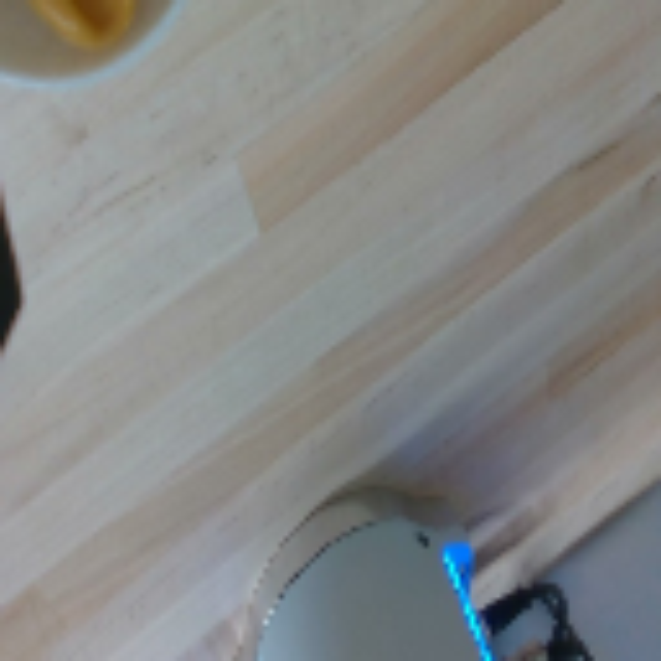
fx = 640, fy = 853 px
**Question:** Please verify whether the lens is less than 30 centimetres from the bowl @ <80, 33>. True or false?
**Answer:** true

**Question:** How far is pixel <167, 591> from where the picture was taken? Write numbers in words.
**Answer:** thirty-nine centimetres

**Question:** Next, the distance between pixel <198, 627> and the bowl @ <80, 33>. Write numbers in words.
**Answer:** thirty centimetres

